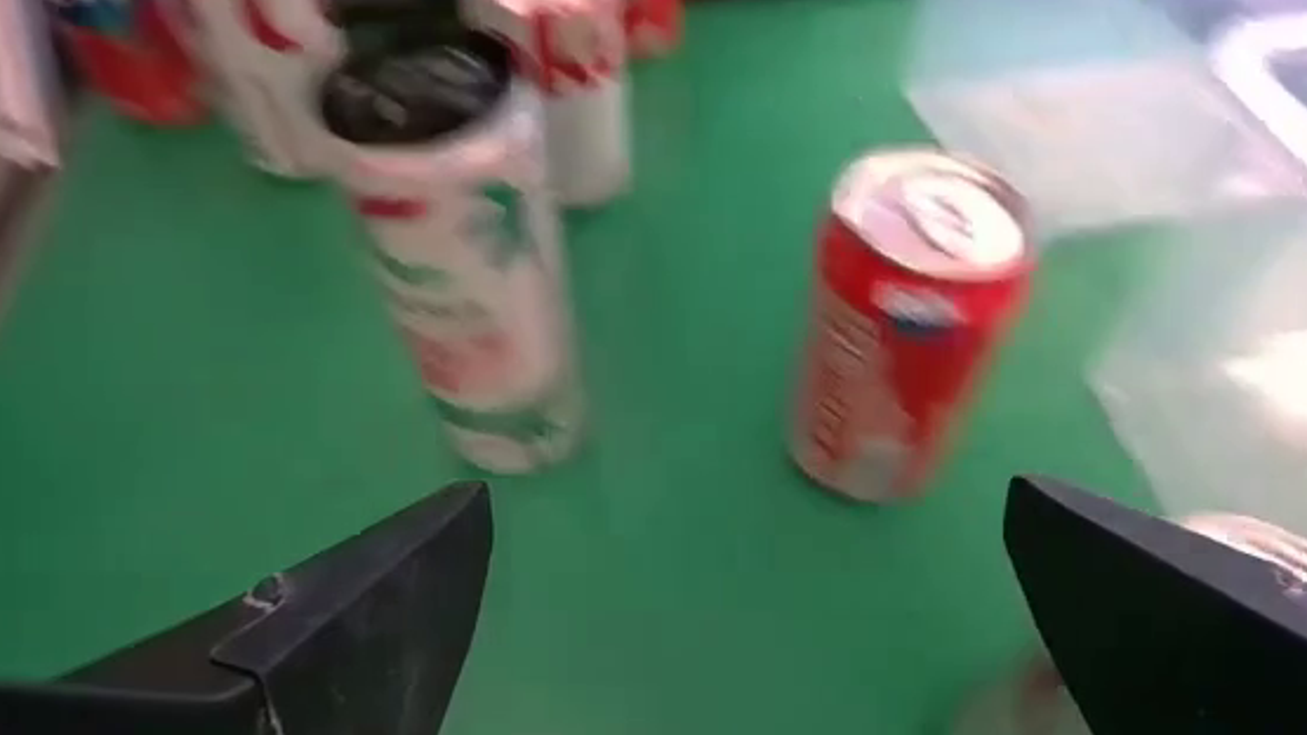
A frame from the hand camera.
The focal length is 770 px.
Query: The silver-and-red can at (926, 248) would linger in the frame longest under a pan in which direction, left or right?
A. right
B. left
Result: A. right
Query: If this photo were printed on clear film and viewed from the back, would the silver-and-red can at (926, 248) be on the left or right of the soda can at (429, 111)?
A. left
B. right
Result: A. left
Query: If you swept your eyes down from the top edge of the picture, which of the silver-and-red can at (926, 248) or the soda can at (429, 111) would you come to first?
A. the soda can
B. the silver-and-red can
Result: A. the soda can
